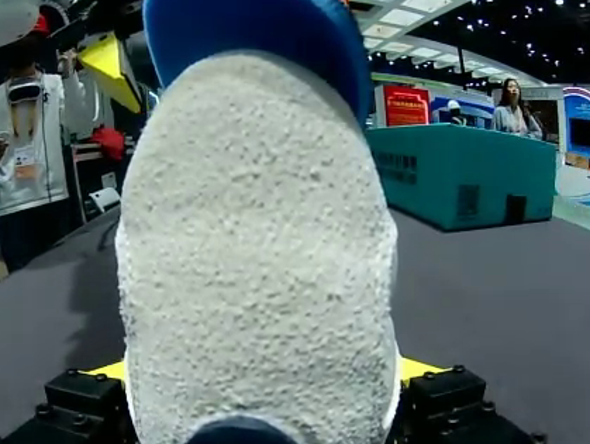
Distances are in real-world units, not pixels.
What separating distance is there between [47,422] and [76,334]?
160 mm

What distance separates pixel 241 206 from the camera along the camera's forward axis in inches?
2.23

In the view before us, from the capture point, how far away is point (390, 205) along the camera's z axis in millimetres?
517

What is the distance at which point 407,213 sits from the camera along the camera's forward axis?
1.511ft

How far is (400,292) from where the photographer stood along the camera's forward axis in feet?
0.719

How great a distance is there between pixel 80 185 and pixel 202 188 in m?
2.209

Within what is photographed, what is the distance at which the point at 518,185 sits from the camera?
37.1cm

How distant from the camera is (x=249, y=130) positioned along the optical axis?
0.193ft

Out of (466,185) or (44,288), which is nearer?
(44,288)

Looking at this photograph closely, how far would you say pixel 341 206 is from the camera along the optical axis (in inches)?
2.35

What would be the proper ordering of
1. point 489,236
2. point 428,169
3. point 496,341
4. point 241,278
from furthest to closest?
point 428,169 > point 489,236 > point 496,341 > point 241,278

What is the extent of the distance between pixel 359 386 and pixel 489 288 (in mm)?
219

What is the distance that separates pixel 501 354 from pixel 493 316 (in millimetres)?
44

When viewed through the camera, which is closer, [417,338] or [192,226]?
[192,226]

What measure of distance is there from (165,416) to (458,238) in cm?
36.8

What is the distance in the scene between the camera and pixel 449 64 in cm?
616.6

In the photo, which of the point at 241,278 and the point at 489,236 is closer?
the point at 241,278

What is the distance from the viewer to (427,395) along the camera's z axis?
0.063 m

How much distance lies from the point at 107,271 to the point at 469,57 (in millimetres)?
8468

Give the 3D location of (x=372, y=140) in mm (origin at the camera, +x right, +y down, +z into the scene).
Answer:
(153, -161, 560)

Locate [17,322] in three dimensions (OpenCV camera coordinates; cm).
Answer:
(-24.6, 8.4, 16.8)

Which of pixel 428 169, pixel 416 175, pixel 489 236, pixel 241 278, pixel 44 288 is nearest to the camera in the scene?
pixel 241 278

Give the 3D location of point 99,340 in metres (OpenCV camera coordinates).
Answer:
(-0.133, 0.079, 0.160)
